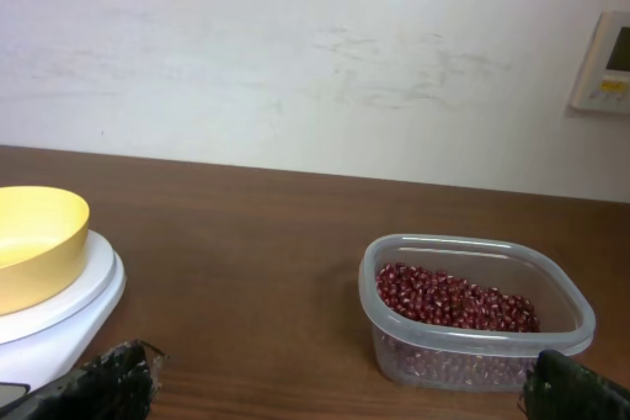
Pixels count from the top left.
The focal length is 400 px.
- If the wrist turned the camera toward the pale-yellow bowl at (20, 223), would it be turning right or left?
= left
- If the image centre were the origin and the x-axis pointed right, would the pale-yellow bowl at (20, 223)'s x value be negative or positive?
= negative
